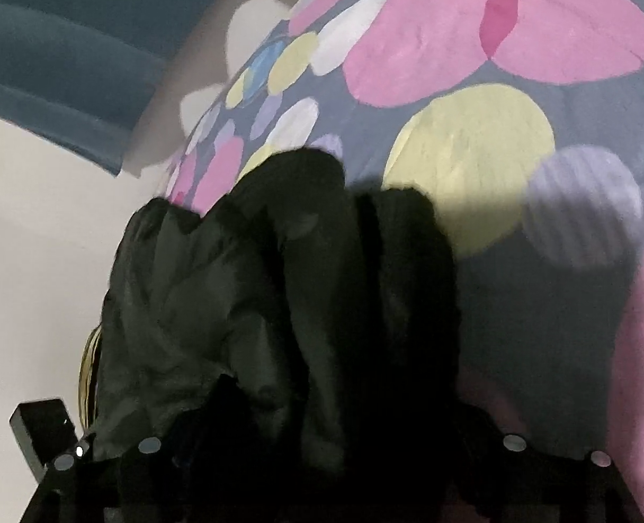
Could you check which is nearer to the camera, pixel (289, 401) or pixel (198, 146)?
That's pixel (289, 401).
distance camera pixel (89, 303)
1.173m, roughly.
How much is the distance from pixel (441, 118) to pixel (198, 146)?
Roughly 0.527m in a straight line.
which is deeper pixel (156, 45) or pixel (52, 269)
The farther one is pixel (52, 269).
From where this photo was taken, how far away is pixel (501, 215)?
Depth: 0.104m.
